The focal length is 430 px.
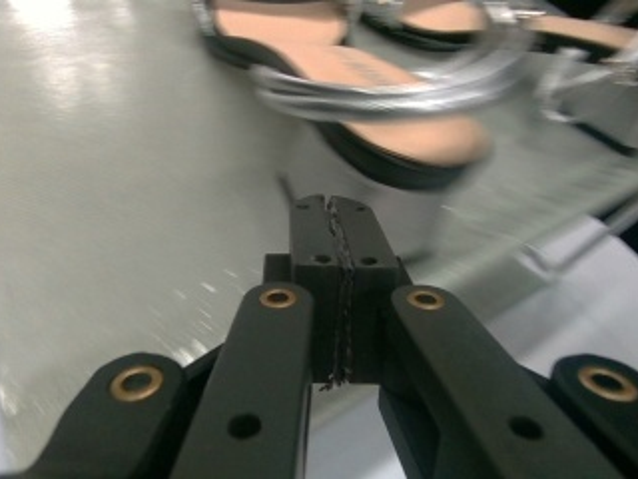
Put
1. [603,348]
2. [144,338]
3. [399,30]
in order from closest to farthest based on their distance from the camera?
1. [144,338]
2. [399,30]
3. [603,348]

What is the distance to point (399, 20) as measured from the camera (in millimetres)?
306

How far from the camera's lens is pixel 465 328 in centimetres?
6.9

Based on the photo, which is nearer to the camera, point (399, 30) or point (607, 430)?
point (607, 430)

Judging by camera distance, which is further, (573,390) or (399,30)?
(399,30)

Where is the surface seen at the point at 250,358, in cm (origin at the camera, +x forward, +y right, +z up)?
(6.1, -1.0, -1.7)

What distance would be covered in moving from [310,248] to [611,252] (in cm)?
54.2

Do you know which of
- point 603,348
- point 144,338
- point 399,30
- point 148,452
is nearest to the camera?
point 148,452

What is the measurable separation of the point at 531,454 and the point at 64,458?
0.168 feet

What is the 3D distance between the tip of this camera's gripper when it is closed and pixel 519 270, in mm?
397

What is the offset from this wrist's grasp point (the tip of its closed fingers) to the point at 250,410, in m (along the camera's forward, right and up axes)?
(-0.056, -0.008, -0.025)

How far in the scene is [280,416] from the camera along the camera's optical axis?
0.167 feet

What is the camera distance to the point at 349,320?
0.09 meters

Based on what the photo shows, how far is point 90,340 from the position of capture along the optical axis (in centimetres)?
13.3

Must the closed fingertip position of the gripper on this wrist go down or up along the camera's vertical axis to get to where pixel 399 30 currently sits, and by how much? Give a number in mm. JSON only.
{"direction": "up", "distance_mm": 142}

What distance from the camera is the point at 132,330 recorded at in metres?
0.14

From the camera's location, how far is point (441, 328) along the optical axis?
0.224ft

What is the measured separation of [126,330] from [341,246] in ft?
0.29

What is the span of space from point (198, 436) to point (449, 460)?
0.104ft

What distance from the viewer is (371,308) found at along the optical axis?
8.7cm

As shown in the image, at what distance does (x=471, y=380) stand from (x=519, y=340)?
1.257ft

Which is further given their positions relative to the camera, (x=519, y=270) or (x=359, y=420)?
(x=519, y=270)

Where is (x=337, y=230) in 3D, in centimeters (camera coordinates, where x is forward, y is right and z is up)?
(10.1, 0.4, 0.2)

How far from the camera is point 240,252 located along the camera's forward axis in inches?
6.89

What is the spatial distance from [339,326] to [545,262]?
0.45 meters

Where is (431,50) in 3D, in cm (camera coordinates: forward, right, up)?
(30.7, 7.9, 13.3)

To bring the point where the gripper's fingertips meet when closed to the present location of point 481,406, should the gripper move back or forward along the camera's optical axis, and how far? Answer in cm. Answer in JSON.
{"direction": "back", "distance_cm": 5.5}
